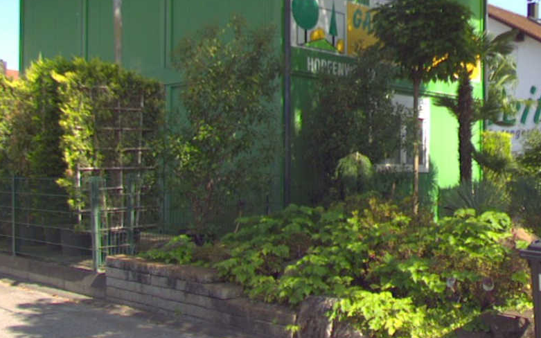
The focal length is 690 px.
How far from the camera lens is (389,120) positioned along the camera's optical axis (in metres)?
9.64

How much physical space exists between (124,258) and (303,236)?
2.79 metres

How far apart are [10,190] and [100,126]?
8.51 ft

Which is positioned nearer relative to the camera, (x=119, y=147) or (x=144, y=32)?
(x=119, y=147)

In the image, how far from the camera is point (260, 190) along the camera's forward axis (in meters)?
8.72

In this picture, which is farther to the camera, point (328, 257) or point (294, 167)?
point (294, 167)

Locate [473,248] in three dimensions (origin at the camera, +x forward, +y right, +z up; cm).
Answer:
(617, 185, -70)

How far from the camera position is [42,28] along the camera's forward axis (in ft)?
52.8

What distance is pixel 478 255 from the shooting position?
232 inches

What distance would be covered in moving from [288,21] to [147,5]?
3776 millimetres

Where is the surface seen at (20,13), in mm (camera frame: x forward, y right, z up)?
(16828, -5854, 3568)

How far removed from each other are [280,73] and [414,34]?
8.89 ft

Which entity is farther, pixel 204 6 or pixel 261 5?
pixel 204 6

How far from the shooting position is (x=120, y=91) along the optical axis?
894 centimetres

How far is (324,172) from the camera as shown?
32.7ft

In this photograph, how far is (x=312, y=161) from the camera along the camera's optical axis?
10.6 m

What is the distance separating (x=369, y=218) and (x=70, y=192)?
4385 millimetres

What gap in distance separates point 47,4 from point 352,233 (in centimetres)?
1139

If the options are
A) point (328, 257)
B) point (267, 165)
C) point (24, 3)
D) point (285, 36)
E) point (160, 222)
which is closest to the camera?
point (328, 257)

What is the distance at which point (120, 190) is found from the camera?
890 cm

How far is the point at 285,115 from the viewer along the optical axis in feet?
33.5

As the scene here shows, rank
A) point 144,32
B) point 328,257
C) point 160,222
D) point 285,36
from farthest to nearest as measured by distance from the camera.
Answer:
point 144,32
point 285,36
point 160,222
point 328,257

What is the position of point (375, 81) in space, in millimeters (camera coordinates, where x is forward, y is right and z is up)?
(10127, 1570, 1262)
